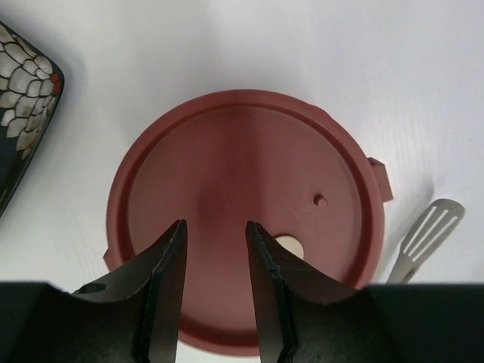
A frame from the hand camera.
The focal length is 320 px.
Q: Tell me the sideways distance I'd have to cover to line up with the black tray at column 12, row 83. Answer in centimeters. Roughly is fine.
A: About 16 cm left, I think.
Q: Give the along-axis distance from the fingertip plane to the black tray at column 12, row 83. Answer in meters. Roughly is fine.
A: Close to 0.14 m.
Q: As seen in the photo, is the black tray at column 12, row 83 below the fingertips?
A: No.
